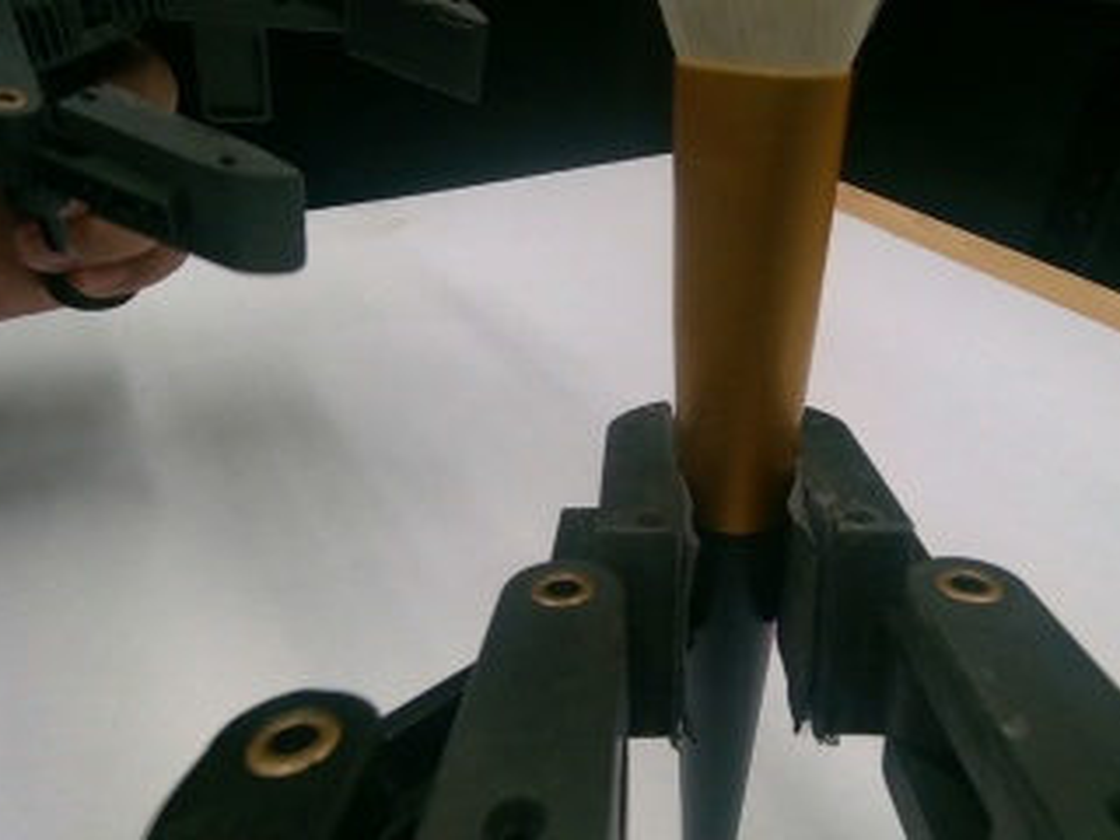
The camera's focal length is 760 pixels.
**Tell me the width of the gold ferrule @ <757, 120> in the real world. [millimeters] No need to be exact.**
14

**Distance of the gold ferrule @ <757, 120> from the lens in millimeters? No need to be exact.**
63

